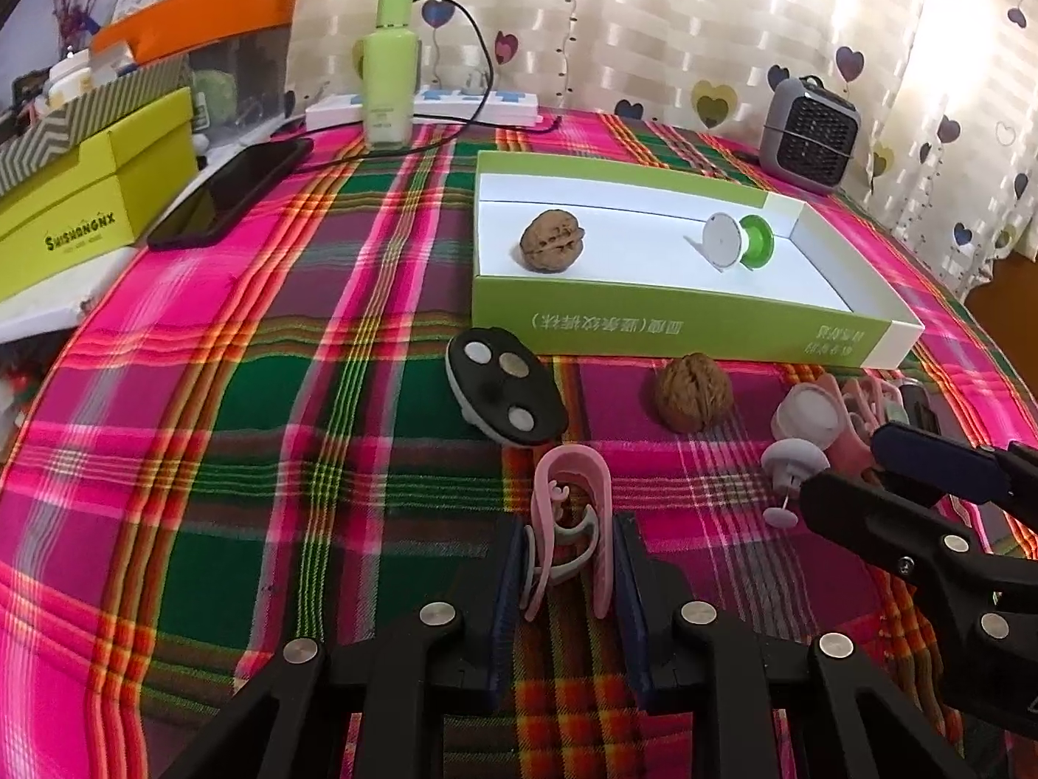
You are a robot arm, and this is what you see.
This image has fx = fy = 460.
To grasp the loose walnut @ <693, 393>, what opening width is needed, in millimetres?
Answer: ~29 millimetres.
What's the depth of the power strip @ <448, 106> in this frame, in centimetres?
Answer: ~37.4 centimetres.
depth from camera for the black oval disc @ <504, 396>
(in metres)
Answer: ~0.138 metres.
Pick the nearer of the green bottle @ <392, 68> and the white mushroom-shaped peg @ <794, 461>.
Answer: The white mushroom-shaped peg.
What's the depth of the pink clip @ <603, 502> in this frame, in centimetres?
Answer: ~11.9 centimetres.
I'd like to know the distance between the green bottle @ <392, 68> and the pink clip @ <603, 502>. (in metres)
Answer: ~0.363 metres.
